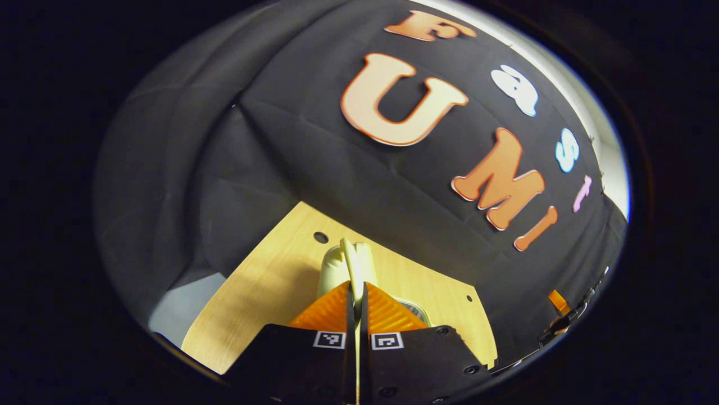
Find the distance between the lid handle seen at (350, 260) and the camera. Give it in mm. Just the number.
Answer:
134
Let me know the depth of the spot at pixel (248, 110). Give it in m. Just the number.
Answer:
0.484
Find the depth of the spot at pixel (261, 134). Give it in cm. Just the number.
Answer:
56.9
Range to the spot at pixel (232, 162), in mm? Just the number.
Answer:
599
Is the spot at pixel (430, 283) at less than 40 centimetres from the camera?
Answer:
No.
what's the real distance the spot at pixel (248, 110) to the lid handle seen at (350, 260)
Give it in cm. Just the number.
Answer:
69.6
